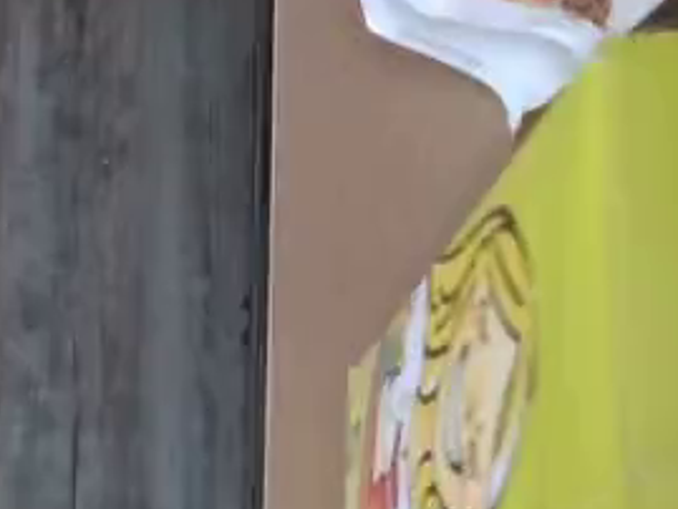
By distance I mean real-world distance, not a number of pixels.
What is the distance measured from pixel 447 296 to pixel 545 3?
0.259ft

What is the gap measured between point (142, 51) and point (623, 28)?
86.1 centimetres

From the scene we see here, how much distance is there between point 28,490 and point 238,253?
200 millimetres

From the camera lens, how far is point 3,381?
99.8cm

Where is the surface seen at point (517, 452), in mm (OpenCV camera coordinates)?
(17, 19, 145)

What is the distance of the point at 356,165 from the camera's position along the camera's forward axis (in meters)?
0.285

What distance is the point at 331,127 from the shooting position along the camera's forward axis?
0.942 ft

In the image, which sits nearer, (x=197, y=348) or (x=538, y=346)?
(x=538, y=346)

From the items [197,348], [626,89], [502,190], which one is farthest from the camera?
[197,348]

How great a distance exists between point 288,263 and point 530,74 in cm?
5.6

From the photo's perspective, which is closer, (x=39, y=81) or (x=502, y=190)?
(x=502, y=190)

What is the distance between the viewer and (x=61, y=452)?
988mm

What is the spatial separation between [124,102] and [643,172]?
3.130 ft

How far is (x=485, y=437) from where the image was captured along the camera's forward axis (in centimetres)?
15.9

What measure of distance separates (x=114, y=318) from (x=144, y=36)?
203 mm

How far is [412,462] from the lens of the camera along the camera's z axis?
19.6 cm

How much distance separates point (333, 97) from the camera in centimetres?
28.9

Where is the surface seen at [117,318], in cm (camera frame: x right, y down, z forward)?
(-14.4, 4.2, 101.4)

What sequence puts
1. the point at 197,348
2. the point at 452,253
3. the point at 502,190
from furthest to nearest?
1. the point at 197,348
2. the point at 452,253
3. the point at 502,190

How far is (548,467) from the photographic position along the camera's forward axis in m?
0.136

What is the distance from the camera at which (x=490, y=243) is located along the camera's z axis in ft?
0.544

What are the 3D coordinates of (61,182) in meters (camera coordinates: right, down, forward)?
(-0.185, -0.049, 1.039)
